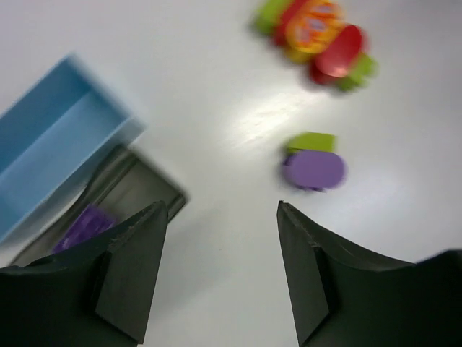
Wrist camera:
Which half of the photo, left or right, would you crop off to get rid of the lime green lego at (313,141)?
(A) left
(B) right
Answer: B
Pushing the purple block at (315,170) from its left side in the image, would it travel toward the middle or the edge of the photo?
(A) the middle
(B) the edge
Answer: B
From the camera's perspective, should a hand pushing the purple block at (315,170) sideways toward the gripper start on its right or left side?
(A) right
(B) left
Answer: A
